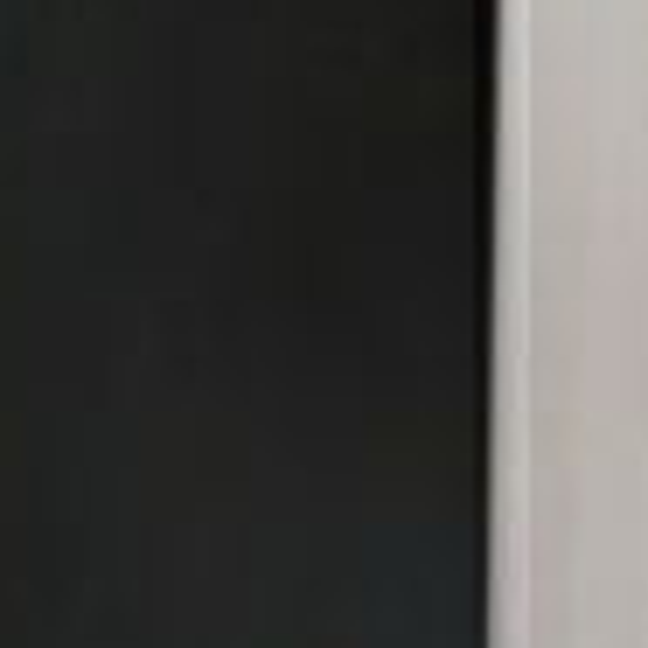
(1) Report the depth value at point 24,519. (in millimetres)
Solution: 132 millimetres or so.
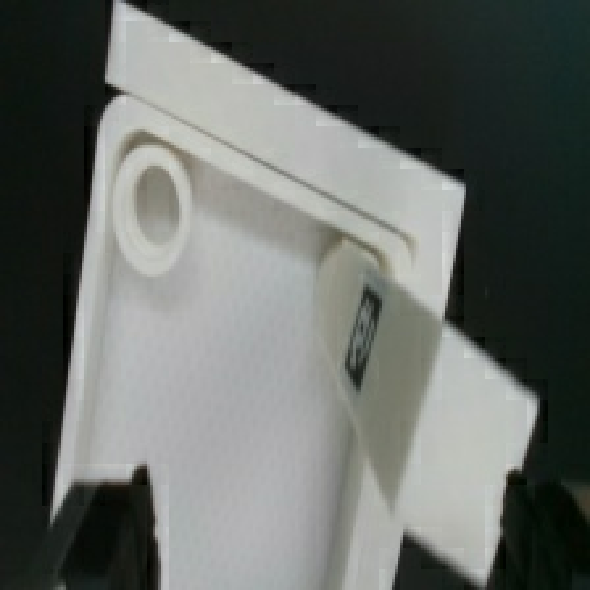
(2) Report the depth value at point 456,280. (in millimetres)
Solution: 246 millimetres or so.
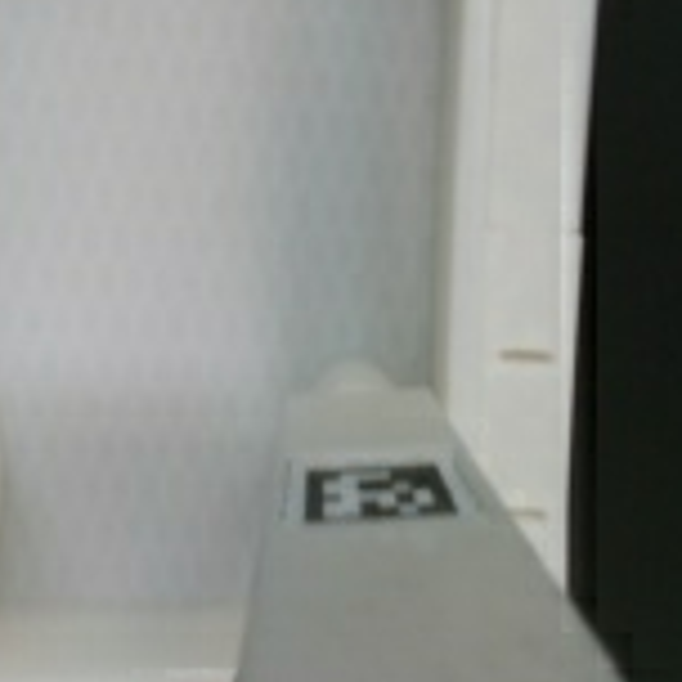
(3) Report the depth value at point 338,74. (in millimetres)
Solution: 176 millimetres or so.
